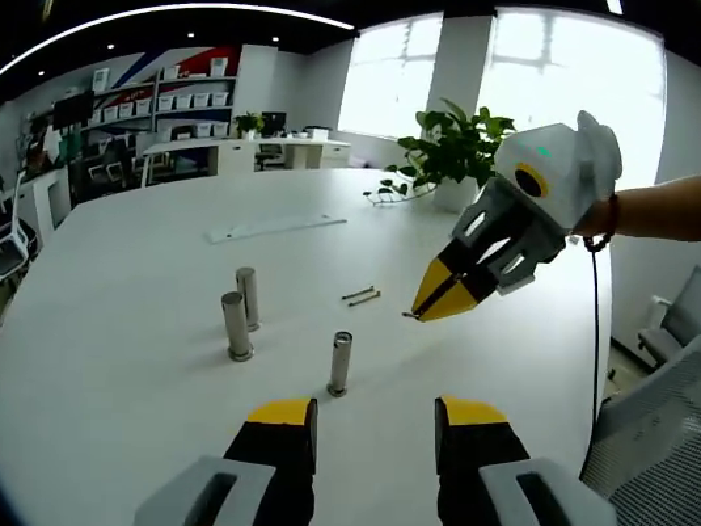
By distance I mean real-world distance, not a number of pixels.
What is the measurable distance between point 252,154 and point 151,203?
7.893 ft

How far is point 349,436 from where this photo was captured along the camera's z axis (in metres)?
0.185

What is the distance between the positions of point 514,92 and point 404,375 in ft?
8.996

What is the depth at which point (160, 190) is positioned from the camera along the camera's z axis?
0.730 metres

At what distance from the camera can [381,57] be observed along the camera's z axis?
3159 millimetres

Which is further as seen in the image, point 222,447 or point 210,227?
point 210,227

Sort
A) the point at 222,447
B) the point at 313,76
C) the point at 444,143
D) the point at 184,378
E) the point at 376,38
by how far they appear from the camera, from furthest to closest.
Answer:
1. the point at 313,76
2. the point at 376,38
3. the point at 444,143
4. the point at 184,378
5. the point at 222,447

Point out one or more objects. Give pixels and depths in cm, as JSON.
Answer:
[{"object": "pins", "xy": [341, 364], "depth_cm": 20.2}]

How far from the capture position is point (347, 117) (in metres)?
3.977

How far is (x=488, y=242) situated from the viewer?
0.198 metres

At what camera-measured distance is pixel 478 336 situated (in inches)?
12.33

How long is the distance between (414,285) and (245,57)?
5.788 meters

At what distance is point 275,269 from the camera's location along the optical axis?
1.286ft

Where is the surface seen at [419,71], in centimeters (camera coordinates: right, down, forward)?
(79.9, -236.3, 272.8)

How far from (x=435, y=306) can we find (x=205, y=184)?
0.873 m

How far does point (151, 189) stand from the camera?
2.423 feet

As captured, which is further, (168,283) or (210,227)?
(210,227)

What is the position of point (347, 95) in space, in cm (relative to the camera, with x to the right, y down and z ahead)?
(-8.3, -270.8, 388.4)
